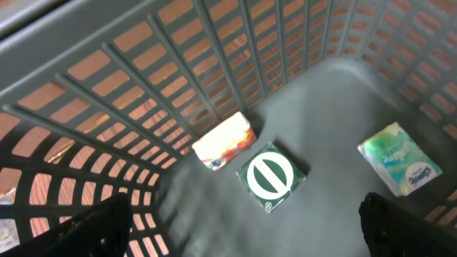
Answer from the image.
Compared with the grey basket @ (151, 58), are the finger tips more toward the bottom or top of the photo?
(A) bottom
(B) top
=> A
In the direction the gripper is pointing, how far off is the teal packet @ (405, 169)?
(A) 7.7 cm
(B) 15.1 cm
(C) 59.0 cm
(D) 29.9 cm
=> B
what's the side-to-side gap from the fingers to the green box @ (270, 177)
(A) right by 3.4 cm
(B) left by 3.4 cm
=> A
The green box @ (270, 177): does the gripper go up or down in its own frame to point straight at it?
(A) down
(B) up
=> A
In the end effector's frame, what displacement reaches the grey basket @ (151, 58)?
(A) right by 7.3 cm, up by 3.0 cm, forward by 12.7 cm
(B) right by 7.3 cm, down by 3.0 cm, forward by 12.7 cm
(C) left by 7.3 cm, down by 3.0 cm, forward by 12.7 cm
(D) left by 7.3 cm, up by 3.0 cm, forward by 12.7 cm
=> D
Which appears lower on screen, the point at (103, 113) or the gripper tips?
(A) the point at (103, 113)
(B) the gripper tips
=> B
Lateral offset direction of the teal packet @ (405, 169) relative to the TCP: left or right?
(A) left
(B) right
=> B
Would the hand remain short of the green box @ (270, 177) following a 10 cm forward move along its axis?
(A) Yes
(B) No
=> A
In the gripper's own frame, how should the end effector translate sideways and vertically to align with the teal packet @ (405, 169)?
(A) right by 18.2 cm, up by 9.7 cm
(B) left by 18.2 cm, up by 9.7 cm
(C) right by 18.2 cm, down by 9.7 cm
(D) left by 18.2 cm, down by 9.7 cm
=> C
